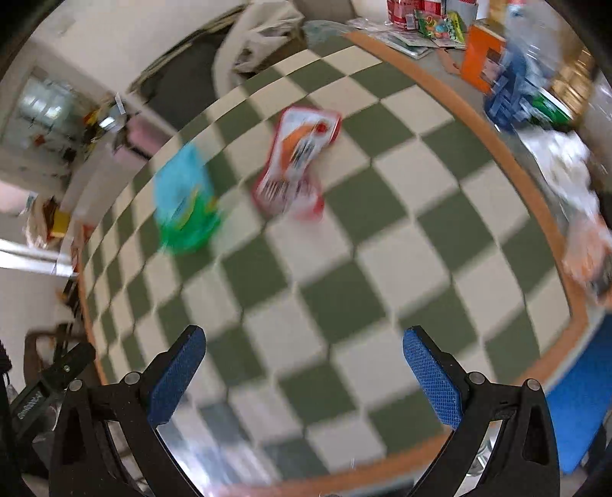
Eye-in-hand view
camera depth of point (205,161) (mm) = 344
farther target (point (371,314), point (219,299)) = point (219,299)
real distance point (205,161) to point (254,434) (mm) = 421
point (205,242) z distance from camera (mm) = 315
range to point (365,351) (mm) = 237
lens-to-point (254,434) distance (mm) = 253
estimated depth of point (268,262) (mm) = 283
